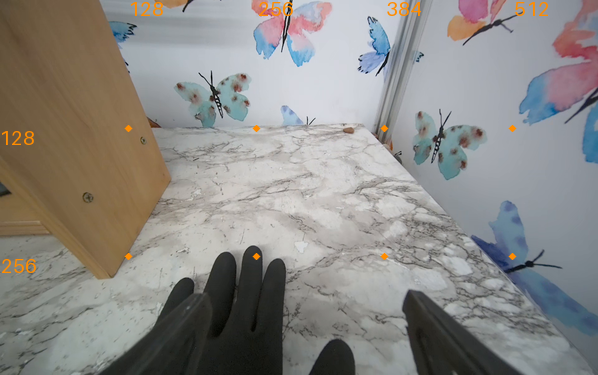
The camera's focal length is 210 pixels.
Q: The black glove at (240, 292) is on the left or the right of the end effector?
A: left
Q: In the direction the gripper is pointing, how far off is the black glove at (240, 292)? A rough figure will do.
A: 54 mm
